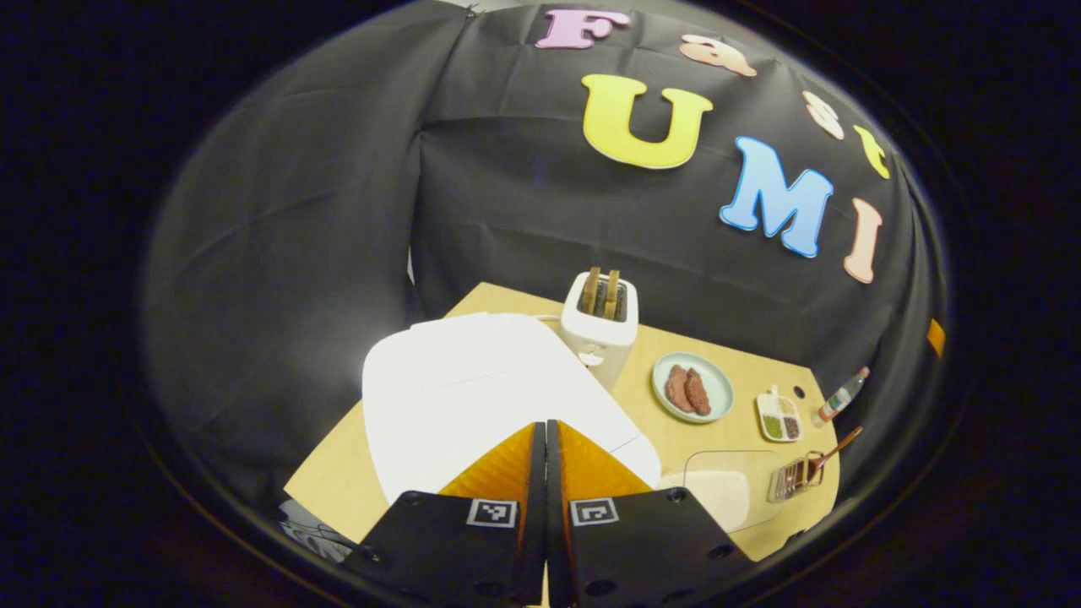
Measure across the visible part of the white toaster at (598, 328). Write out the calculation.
Actual size ≈ 13.6 cm
Edges: (561, 313), (634, 342)
Size in pixels = √((634 − 561)² + (342 − 313)²) = 79 px
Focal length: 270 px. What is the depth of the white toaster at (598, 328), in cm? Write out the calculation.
Distance = focal length × actual size / size in pixels = 270 × 13.6 / 79 = 46.5 cm
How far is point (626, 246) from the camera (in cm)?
69.6
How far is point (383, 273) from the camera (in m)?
0.784
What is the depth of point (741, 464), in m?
0.354
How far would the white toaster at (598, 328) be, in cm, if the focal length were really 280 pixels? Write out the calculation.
Distance = focal length × actual size / size in pixels = 280 × 13.6 / 79 = 48.2 cm
